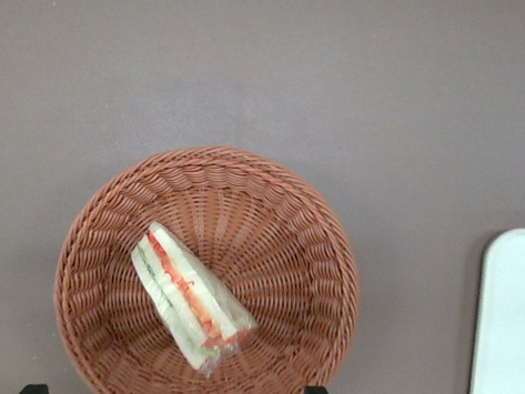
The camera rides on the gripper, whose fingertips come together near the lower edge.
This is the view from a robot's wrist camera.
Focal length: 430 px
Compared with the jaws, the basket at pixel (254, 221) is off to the right.
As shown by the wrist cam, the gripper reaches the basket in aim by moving up.
